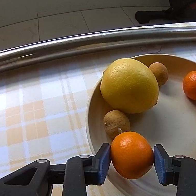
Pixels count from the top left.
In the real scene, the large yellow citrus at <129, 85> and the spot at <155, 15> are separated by 1199 mm, point to point.
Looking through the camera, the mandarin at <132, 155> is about 129 mm away.
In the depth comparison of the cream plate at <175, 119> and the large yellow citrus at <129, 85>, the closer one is the large yellow citrus.
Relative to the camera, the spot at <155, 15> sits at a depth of 1187 mm.
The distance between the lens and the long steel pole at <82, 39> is 260 mm.
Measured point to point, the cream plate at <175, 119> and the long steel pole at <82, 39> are 162 mm apart.
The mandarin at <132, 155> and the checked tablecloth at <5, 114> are 161 mm apart.
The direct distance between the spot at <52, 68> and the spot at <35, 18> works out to 1112 mm.
